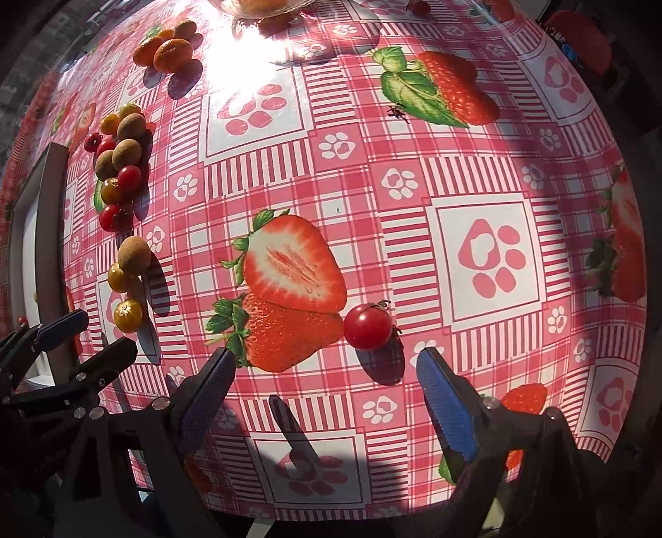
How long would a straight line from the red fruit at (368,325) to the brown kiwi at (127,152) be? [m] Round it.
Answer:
roughly 0.19 m
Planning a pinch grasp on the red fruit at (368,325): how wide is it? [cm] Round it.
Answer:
Maybe 2 cm.
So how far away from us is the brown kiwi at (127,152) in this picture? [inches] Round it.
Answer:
Approximately 5 in.
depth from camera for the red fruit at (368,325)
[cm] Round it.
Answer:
Approximately 11 cm.
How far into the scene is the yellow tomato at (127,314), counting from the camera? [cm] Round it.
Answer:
12 cm.
